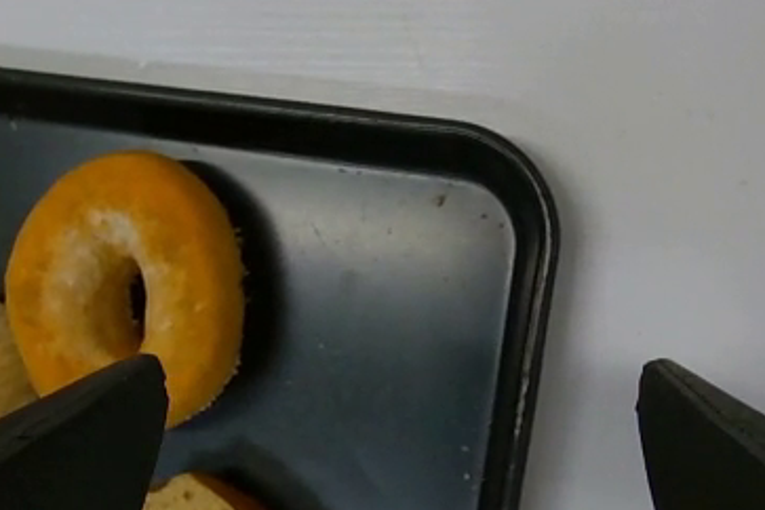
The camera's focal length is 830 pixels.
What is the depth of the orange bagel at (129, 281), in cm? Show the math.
True span ≈ 8.3 cm
Endpoints: (12, 252), (243, 310)
Span in the image = √((243 - 12)² + (310 - 252)²) = 238 px
Distance = focal length · true span / span in the image = 830 · 8.3 / 238 = 28.9 cm
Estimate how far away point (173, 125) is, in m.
0.30
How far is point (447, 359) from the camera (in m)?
0.29
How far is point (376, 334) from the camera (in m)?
0.29
